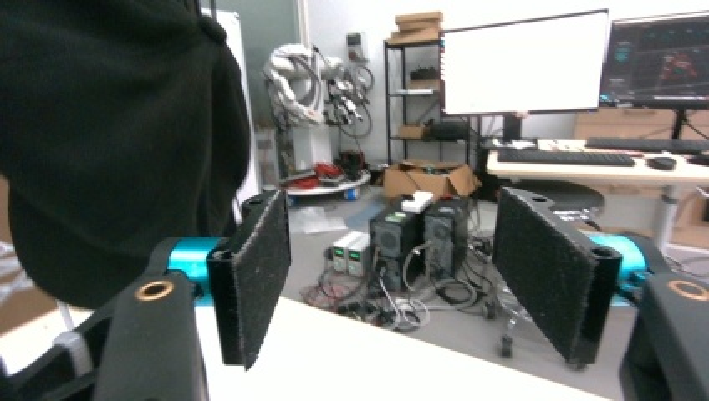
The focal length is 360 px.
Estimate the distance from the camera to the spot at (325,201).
About 10.0 feet
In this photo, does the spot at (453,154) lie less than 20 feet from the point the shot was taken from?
Yep
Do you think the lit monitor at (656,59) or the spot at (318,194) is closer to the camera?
The lit monitor at (656,59)
